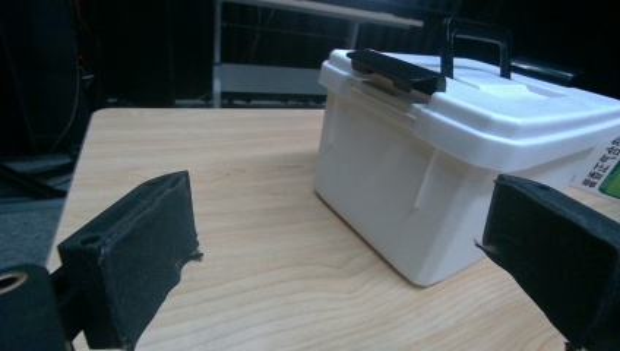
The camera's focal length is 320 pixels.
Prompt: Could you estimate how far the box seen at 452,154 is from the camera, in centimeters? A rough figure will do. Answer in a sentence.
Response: From where the picture was taken, the box seen at 452,154 is about 19 cm away.

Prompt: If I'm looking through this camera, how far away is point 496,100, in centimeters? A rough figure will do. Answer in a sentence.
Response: Along the camera's viewing axis, point 496,100 is 21 cm out.

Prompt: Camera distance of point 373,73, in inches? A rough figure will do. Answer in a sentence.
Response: The estimated depth of point 373,73 from the camera is 9 in.

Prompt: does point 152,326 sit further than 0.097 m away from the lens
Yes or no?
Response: yes

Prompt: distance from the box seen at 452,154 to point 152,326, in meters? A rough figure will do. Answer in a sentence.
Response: Point 152,326 lies at a distance from the box seen at 452,154 of about 0.21 m.

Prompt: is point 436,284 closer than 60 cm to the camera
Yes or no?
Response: yes

